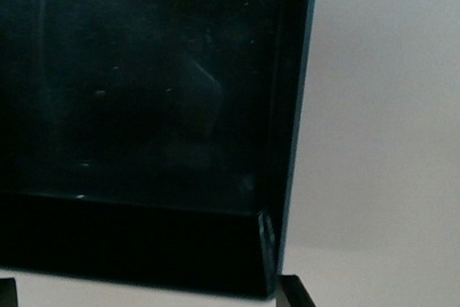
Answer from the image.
The side-to-side move that centers the gripper on the box at [94, 99] is 6 cm left.
Judging by the wrist camera, the tool tip reaches alignment with the box at [94, 99] by moving up.
The gripper's remaining advance to be level with the box at [94, 99] is 25 cm.
